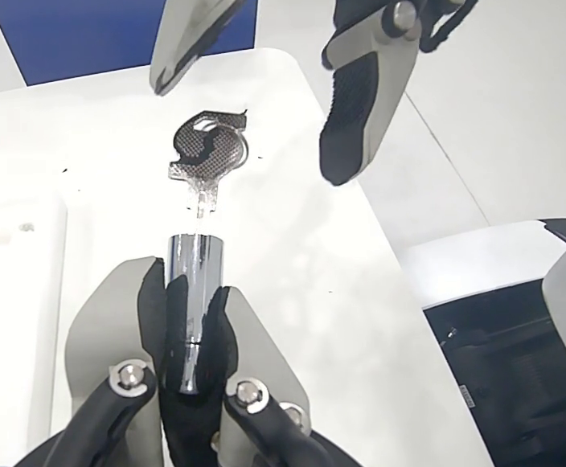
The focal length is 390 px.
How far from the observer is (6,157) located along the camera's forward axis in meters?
0.471

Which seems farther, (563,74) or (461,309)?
(563,74)

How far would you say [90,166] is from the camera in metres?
0.478

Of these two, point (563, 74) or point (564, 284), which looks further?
point (563, 74)

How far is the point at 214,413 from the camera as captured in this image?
0.335ft

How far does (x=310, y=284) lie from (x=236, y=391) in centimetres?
34.4

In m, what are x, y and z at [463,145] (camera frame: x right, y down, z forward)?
(0.626, -0.304, 1.577)

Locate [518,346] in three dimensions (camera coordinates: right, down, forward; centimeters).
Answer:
(41.7, 20.2, 75.5)

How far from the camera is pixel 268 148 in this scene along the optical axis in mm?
532

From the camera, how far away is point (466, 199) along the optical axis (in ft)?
4.695

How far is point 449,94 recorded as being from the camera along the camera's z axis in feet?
5.691

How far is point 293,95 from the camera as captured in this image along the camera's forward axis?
598mm

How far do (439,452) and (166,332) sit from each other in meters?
0.333

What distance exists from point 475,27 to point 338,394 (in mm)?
2135

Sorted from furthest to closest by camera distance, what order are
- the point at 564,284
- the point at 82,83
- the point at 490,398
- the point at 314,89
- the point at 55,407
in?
1. the point at 314,89
2. the point at 490,398
3. the point at 82,83
4. the point at 564,284
5. the point at 55,407

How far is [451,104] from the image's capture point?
1.698m

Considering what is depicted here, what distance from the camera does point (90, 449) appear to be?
0.064m

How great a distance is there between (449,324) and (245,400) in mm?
782

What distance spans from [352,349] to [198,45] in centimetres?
33.7

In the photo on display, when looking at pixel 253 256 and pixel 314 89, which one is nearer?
pixel 253 256

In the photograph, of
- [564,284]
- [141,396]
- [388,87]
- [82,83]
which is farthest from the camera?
[82,83]

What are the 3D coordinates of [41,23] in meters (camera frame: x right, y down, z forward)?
(-0.365, -0.330, 0.566)

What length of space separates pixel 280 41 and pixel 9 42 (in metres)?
1.418
